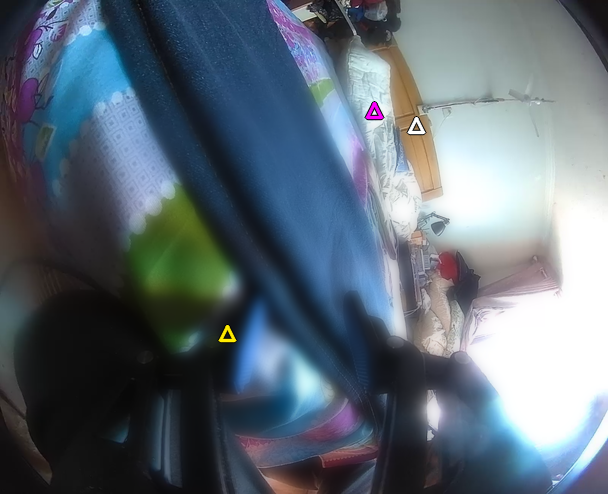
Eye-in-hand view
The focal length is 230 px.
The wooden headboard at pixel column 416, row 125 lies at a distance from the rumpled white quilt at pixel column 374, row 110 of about 0.72 m.
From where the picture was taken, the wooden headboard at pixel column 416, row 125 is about 1.66 m away.
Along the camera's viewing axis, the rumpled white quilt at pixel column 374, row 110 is 1.23 m out.
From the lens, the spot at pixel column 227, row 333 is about 0.08 m away.
